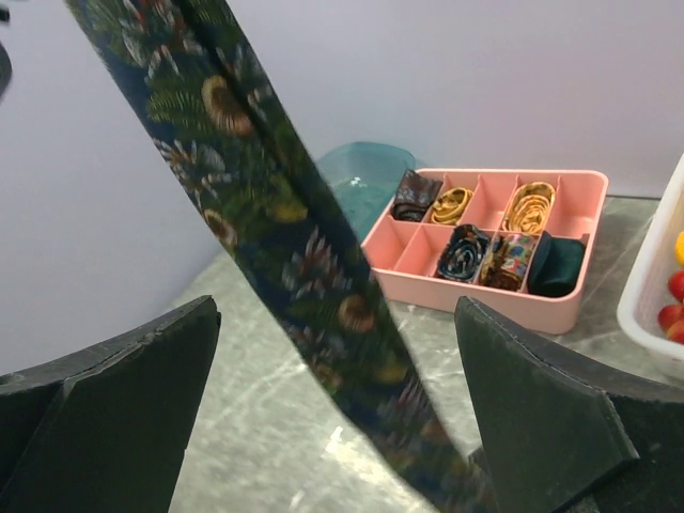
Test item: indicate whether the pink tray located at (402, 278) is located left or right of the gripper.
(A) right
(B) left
(A) right
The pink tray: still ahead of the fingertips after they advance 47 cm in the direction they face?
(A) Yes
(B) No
(B) No
